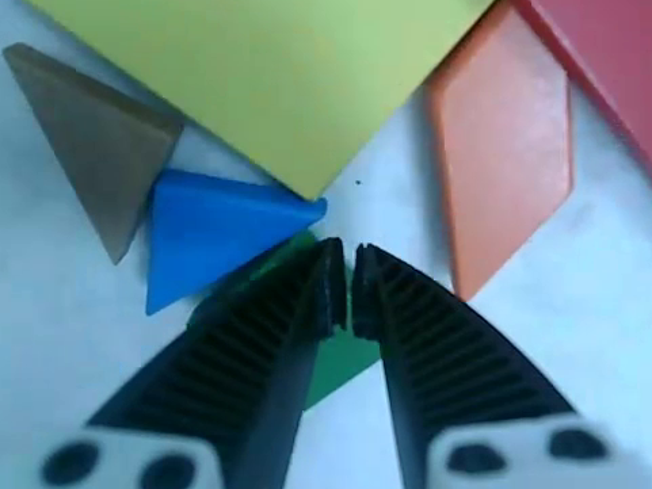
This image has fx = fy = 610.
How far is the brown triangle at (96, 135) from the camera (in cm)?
12.4
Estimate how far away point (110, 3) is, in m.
0.109
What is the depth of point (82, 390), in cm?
16.5
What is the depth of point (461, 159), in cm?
11.7
